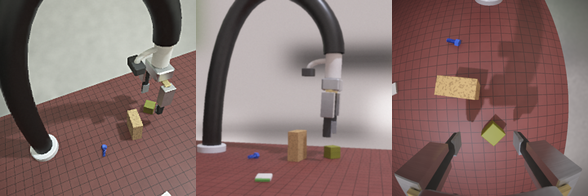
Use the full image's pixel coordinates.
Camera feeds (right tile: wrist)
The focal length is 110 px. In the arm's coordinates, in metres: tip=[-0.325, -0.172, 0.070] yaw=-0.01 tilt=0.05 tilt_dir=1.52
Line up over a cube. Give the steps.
Cube: pixel (492, 133)
Going straight down, the gripper lands at: (487, 132)
Gap right in the picture ≈ 0.012 m
Gap up in the picture ≈ -0.002 m
Picture right, in the arm's axes = (cos(yaw), sin(yaw)) = (cos(-0.01), sin(-0.01)) = (1.000, -0.010)
Picture up, in the arm's axes = (-sin(yaw), cos(yaw)) = (0.010, 1.000)
Move = gap right * picture right + gap up * picture up = 0.012 * (1.000, -0.010) + (-0.002) * (0.010, 1.000) = (0.012, -0.002) m
Goal = tip + move = (-0.325, -0.172) + (0.012, -0.002) = (-0.313, -0.174) m
Distance to move = sqrt(0.012^2 + (-0.002)^2) = 0.012 m
Already lined up (within 0.02 m)? 0.012 < 0.02, so yes
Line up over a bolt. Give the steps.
Bolt: pixel (455, 42)
Going straight down, the gripper lands at: (487, 132)
Gap right in the picture ≈ -0.070 m
Gap up in the picture ≈ 0.193 m
Picture right, in the arm's axes = (cos(yaw), sin(yaw)) = (cos(-0.01), sin(-0.01)) = (1.000, -0.010)
Picture up, in the arm's axes = (-sin(yaw), cos(yaw)) = (0.010, 1.000)
Move = gap right * picture right + gap up * picture up = -0.070 * (1.000, -0.010) + 0.193 * (0.010, 1.000) = (-0.068, 0.194) m
Goal = tip + move = (-0.325, -0.172) + (-0.068, 0.194) = (-0.393, 0.022) m
Distance to move = sqrt((-0.068)^2 + 0.194^2) = 0.206 m
Already lined up (within 0.02 m)? 0.206 >= 0.02, so no
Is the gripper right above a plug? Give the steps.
Plug: pixel (392, 89)
Going straight down, the gripper lands at: (487, 132)
Gap right in the picture ≈ -0.267 m
Gap up in the picture ≈ 0.090 m
Picture right, in the arm's axes = (cos(yaw), sin(yaw)) = (cos(-0.01), sin(-0.01)) = (1.000, -0.010)
Picture up, in the arm's axes = (-sin(yaw), cos(yaw)) = (0.010, 1.000)
Move = gap right * picture right + gap up * picture up = -0.267 * (1.000, -0.010) + 0.090 * (0.010, 1.000) = (-0.266, 0.093) m
Goal = tip + move = (-0.325, -0.172) + (-0.266, 0.093) = (-0.591, -0.079) m
Distance to move = sqrt((-0.266)^2 + 0.093^2) = 0.282 m
Lined up (within 0.02 m)? 0.282 >= 0.02, so no
